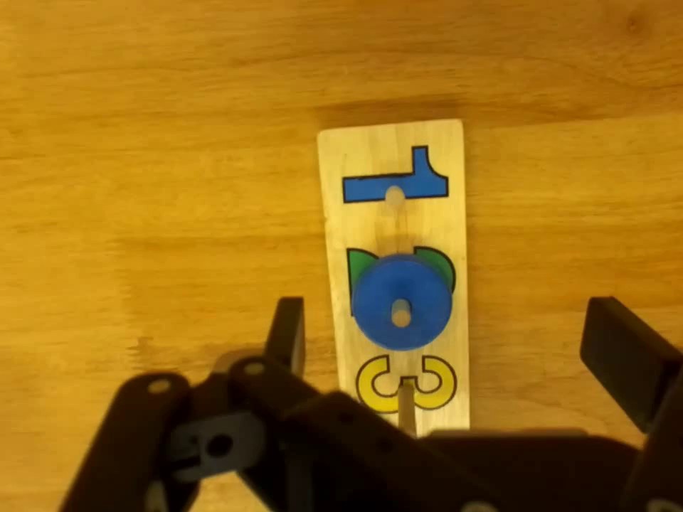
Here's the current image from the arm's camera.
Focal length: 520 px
Measured in 3D, the distance from the board at column 353, row 227 to point column 55, row 253 is 12.9 cm.
The distance between the lens and the board at column 353, row 227 is 20.3 cm.
Point column 674, row 423 appears at a camera distance of 8.8 cm.
From the lens, point column 106, row 116 is about 20.8 cm away.
